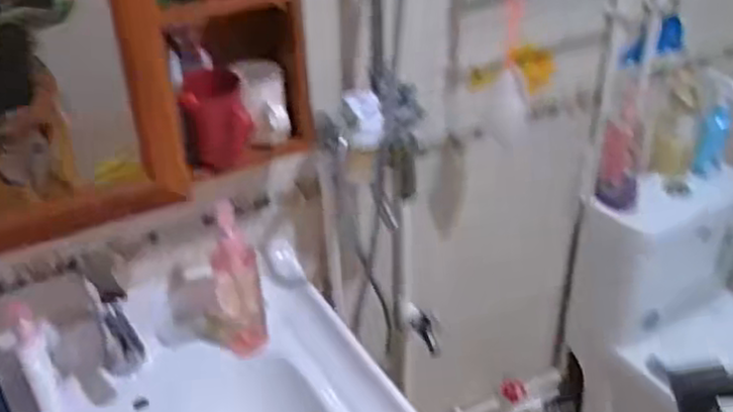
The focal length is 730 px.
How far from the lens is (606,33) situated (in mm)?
1369

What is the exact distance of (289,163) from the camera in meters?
1.170

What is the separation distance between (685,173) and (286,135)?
958 mm

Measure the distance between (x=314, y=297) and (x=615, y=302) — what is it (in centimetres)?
77.5

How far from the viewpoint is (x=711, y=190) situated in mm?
1549

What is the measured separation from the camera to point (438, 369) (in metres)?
1.750

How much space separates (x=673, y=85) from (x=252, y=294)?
1.041 m

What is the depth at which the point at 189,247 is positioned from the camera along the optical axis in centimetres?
115.3

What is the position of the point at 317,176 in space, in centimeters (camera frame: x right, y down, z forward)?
(-8.2, -5.0, 121.3)

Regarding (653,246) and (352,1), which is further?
(653,246)

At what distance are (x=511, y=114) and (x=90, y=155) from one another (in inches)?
49.46

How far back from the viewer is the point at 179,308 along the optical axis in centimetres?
115.6

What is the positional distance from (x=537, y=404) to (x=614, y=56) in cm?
96.1

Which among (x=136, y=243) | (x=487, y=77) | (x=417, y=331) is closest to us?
(x=136, y=243)

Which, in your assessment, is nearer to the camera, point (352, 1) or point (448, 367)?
point (352, 1)

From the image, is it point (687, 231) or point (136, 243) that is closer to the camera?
point (136, 243)

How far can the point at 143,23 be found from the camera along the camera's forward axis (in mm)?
814

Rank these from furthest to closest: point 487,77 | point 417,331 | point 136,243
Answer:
point 417,331 > point 487,77 > point 136,243

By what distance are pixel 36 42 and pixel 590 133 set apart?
1307 mm

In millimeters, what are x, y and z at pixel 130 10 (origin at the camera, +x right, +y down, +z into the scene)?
(-259, -215, 800)

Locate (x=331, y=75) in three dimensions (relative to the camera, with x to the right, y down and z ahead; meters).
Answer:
(-0.054, -0.201, 1.120)

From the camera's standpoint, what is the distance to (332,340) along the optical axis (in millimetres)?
1086

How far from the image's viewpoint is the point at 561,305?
1.729 m
